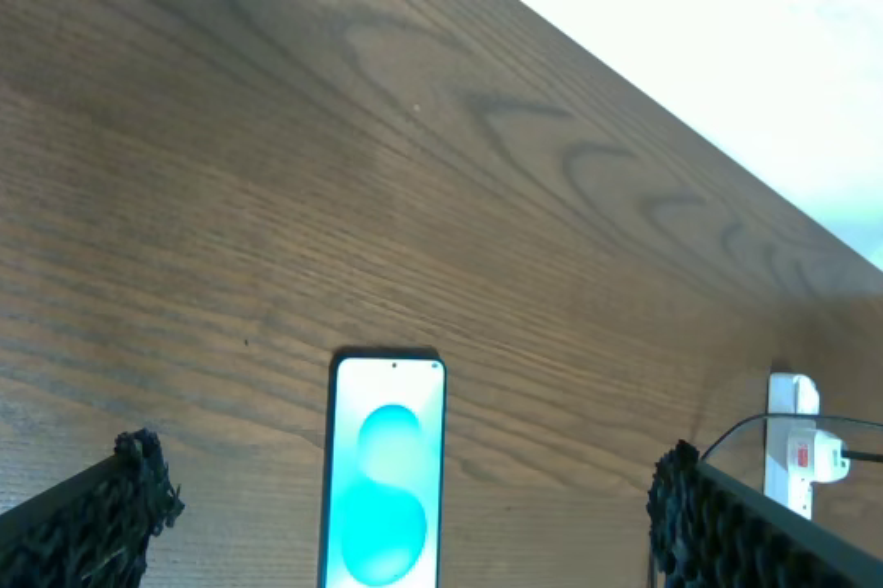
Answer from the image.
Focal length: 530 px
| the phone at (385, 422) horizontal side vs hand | left |
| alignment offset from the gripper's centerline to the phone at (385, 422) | left: 14 mm, then down: 127 mm |
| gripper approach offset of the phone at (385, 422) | 170 mm |
